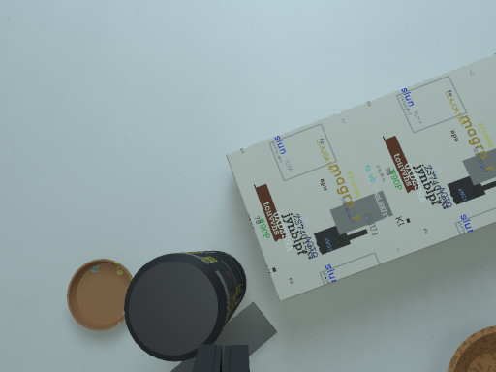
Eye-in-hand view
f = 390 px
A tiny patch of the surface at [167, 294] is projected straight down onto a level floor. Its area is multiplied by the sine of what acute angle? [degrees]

90

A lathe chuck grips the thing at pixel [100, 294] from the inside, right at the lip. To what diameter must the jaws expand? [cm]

5.4

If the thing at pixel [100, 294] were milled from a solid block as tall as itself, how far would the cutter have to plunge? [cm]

0.8

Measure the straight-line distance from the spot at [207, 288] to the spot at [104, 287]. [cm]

17.3

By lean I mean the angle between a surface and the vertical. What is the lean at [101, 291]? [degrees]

90

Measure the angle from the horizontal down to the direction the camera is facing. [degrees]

80

